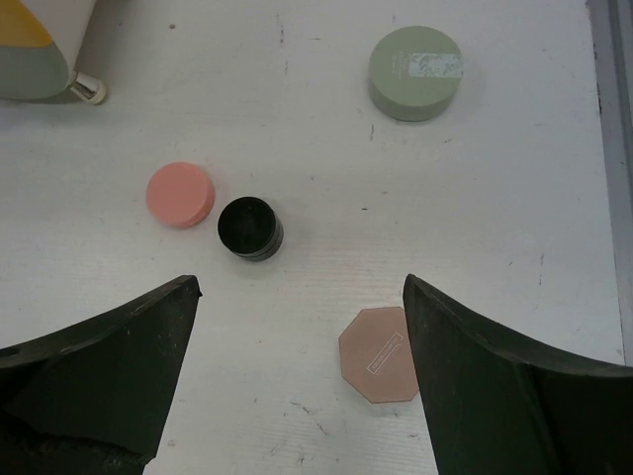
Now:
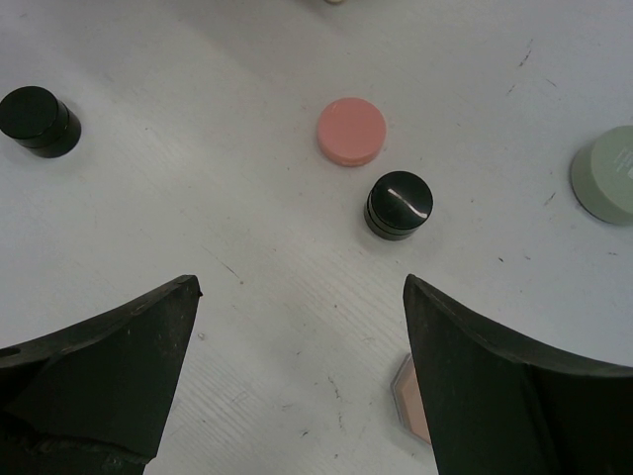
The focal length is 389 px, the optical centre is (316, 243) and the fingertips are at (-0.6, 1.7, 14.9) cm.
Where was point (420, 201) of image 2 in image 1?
[261, 215]
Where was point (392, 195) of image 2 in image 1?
[236, 226]
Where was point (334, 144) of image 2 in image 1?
[173, 215]
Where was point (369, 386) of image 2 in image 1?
[327, 385]
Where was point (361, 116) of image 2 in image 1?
[176, 177]
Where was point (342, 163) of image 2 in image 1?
[190, 224]
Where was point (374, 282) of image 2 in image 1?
[278, 300]
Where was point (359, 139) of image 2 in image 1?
[188, 196]
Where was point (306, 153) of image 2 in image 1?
[159, 236]
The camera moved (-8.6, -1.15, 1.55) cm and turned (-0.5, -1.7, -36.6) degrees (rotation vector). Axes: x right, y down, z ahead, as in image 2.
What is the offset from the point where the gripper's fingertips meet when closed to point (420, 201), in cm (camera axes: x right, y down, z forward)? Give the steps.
Same point in image 1: (261, 215)
Lens distortion: small
With the camera's turn undone = (261, 215) rotated by (0.5, 1.7, 36.6) degrees = (300, 188)
Disparity in x = 300 - 420 = -120 px
Pixels from centre = 300 - 316 = -16 px
Depth = (focal length * move right - pixels from centre * move ahead) / disparity = (389 * (-8.6) - (-16) * 1.55) / (-120) = (-3345.4 - (-24.8)) / (-120) = -3320.6 / (-120) = 27.7 cm
Right of the camera = (x - centre x) * depth / focal length = (420 - 316) * 27.7 / 389 = 7.4 cm
Down from the camera = (y - centre y) * depth / focal length = (201 - 243) * 27.7 / 389 = -3.0 cm
Offset = (right, down, depth) - fingertips = (7.4, -3.0, 27.7) - (-0.6, 1.7, 14.9) = (8.0, -4.7, 12.8) cm
Between the fingers? no
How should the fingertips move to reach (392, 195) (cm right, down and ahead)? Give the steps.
Same point in image 1: (236, 226)
Lens distortion: small
With the camera's turn undone = (236, 226) rotated by (0.5, 1.7, 36.6) degrees = (274, 182)
Disparity in x = 274 - 392 = -118 px
Pixels from centre = 274 - 316 = -42 px
Depth = (focal length * move right - pixels from centre * move ahead) / disparity = (389 * (-8.6) - (-42) * 1.55) / (-118) = (-3345.4 - (-65.1)) / (-118) = -3280.3 / (-118) = 27.8 cm
Right of the camera = (x - centre x) * depth / focal length = (392 - 316) * 27.8 / 389 = 5.4 cm
Down from the camera = (y - centre y) * depth / focal length = (195 - 243) * 27.8 / 389 = -3.4 cm
Offset = (right, down, depth) - fingertips = (5.4, -3.4, 27.8) - (-0.6, 1.7, 14.9) = (6.0, -5.1, 12.9) cm
Between the fingers? no
